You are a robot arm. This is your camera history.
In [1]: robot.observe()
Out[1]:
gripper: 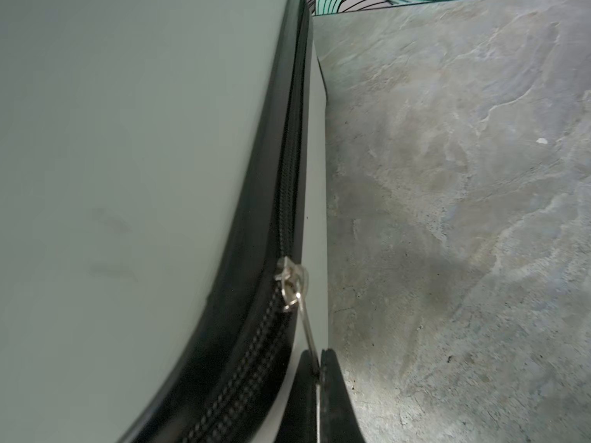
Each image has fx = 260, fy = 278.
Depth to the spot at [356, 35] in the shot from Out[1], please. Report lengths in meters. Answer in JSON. {"result_m": 0.415}
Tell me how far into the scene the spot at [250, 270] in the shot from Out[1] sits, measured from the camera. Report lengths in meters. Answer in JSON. {"result_m": 0.085}
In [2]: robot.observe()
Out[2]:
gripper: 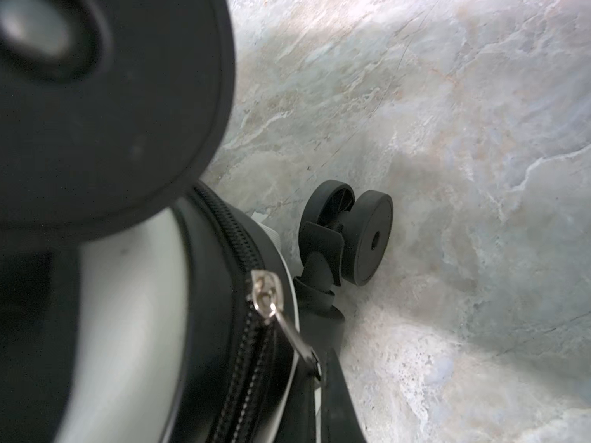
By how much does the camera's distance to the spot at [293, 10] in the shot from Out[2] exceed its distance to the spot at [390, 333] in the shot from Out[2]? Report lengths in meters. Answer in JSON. {"result_m": 0.143}
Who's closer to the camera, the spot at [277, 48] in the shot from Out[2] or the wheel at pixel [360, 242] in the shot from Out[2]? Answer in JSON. {"result": "wheel at pixel [360, 242] in the shot from Out[2]"}
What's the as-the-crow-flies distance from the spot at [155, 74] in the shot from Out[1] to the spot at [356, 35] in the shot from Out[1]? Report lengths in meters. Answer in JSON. {"result_m": 0.449}
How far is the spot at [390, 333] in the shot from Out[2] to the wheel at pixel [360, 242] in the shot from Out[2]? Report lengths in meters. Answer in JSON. {"result_m": 0.064}
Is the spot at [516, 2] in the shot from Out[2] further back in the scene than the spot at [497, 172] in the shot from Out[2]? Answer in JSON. {"result": true}
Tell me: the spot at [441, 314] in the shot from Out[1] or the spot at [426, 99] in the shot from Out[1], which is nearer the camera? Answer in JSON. {"result": "spot at [441, 314] in the shot from Out[1]"}
